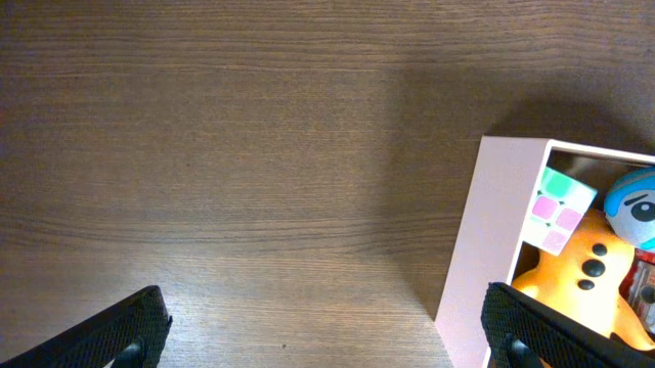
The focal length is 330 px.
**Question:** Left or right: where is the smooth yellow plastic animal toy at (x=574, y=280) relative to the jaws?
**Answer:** Looks like right.

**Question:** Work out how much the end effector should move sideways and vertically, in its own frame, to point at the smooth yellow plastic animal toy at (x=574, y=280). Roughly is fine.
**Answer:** Move 0.19 m right and 0.10 m down.

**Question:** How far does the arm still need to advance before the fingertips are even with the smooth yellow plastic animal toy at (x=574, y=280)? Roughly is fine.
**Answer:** I'd say 0.12 m.

